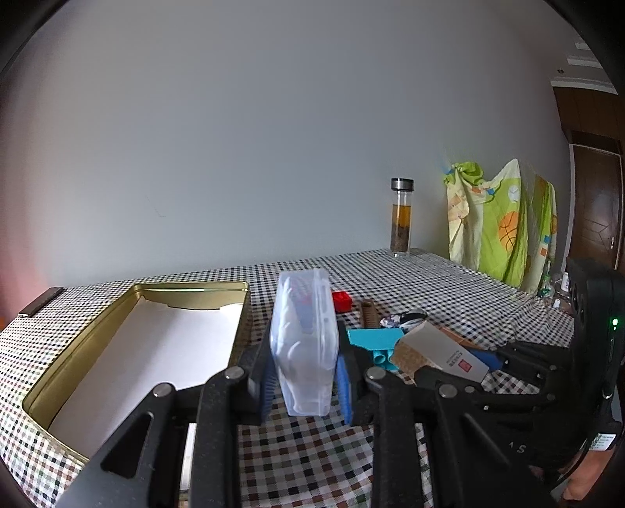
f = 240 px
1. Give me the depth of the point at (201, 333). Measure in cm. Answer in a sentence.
The point at (201, 333) sits 27.6 cm from the camera.
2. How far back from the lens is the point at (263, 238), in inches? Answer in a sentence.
In camera coordinates, the point at (263, 238) has a depth of 22.5 in.
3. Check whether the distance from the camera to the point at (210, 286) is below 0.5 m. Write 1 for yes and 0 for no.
1
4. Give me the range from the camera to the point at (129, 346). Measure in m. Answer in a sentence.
Measured from the camera, the point at (129, 346) is 0.223 m away.
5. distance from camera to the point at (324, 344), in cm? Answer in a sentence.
Measured from the camera, the point at (324, 344) is 8.9 cm away.
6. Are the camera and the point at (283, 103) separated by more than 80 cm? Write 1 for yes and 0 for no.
0
